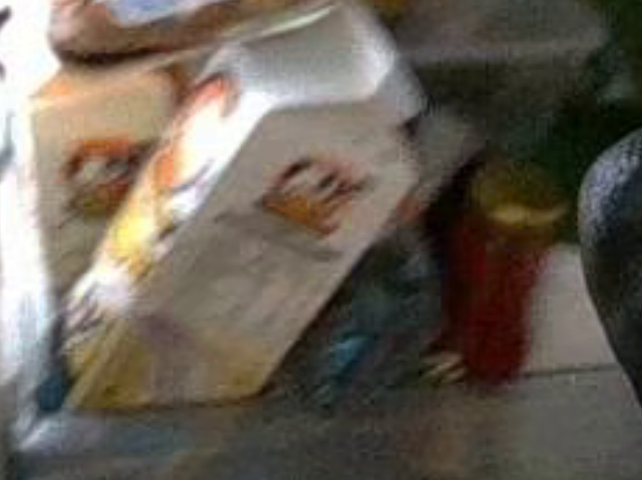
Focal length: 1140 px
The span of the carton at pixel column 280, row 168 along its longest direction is 7.2 inches.
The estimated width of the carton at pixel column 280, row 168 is 3.6 inches.
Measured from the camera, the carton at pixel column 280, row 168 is 16.2 inches away.
